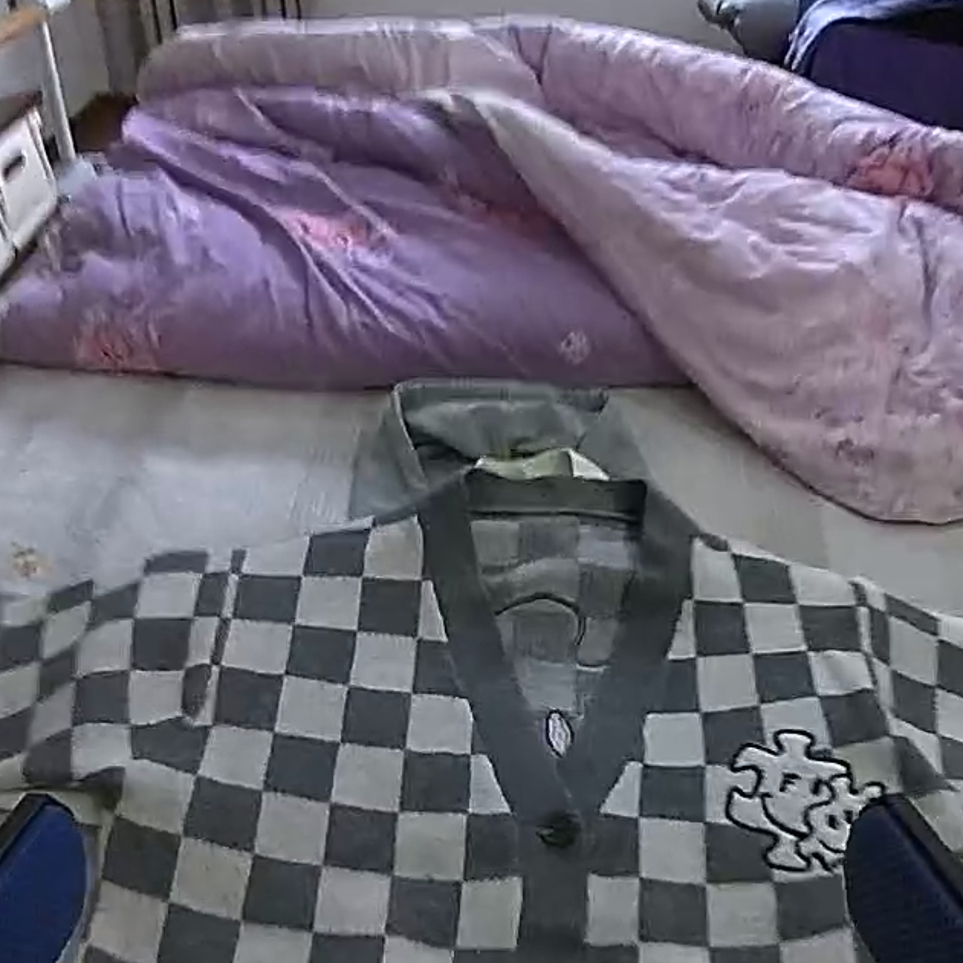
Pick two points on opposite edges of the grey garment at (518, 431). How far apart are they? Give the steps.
True size ≈ 24.7 cm
Endpoints: (357, 454), (618, 417)
Apparent size = √((618 − 357)² + (454 − 417)²) = 264 px
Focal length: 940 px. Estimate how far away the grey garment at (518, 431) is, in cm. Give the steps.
Depth = focal length × true size / apparent size = 940 × 24.7 / 264 = 87.9 cm
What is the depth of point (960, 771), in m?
0.613
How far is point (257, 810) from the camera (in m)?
0.588
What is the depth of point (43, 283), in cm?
101.7
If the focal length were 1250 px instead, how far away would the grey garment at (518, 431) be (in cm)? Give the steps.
Depth = focal length × true size / apparent size = 1250 × 24.7 / 264 = 117.0 cm
